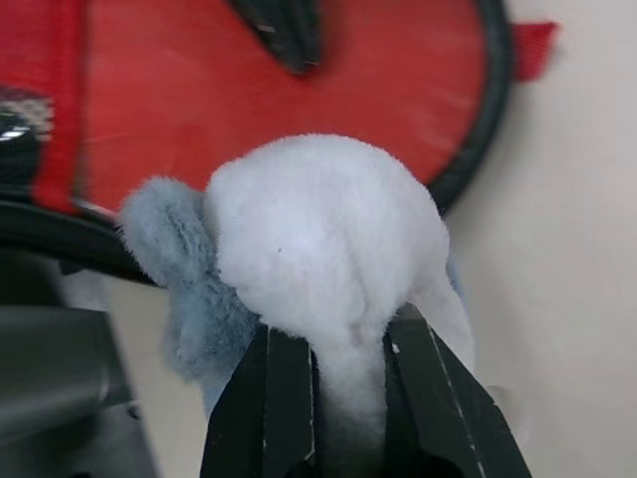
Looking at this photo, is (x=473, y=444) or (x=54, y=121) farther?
(x=54, y=121)

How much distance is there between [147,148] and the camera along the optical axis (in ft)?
0.57

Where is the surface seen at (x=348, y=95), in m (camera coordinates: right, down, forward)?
(0.010, -0.048, 0.180)

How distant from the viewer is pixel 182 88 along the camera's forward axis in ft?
0.58

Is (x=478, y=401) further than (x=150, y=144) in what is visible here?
No

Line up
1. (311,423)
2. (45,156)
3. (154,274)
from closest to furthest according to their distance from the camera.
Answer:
(311,423) < (154,274) < (45,156)

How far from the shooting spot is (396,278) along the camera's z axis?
78 mm

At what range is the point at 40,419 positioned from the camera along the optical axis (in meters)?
0.39

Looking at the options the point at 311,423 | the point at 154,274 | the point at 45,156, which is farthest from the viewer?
the point at 45,156

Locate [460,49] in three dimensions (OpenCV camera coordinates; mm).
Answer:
(50, -67, 191)

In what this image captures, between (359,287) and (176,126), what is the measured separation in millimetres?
124

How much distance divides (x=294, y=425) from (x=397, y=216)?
0.118 feet

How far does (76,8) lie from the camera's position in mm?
181

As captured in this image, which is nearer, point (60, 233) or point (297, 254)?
point (297, 254)

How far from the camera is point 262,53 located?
0.18m

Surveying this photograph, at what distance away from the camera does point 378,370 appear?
0.238 ft

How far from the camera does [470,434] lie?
0.206ft

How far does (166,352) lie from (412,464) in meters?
0.04

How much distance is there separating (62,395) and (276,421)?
40.9 cm

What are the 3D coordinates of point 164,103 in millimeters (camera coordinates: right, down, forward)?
(-53, -46, 177)

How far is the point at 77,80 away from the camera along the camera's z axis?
177 mm

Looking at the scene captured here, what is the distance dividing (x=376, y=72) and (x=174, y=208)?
0.404 feet

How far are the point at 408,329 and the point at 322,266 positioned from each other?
0.62 inches
